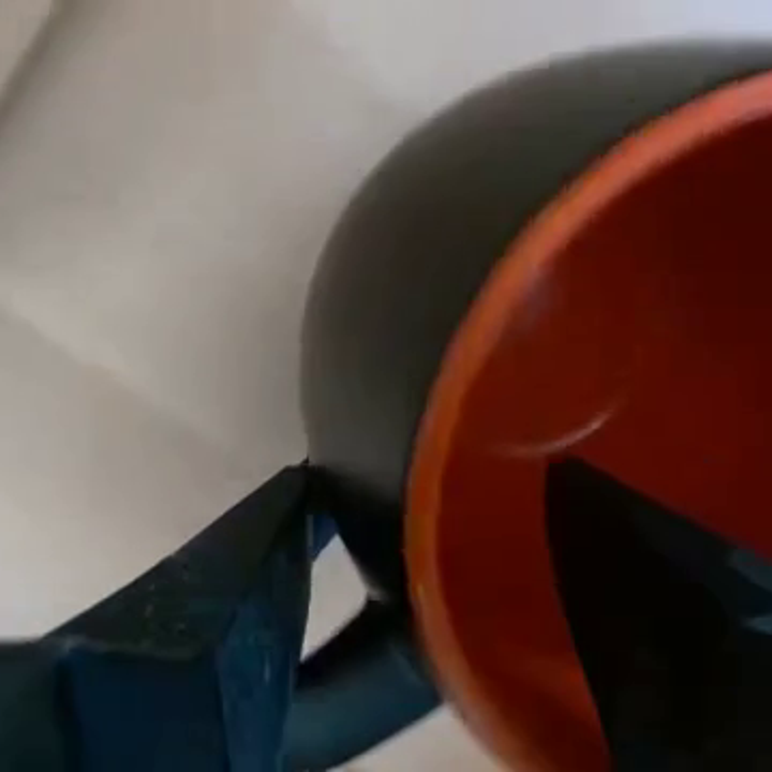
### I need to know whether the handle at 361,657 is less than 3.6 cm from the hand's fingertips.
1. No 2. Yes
2

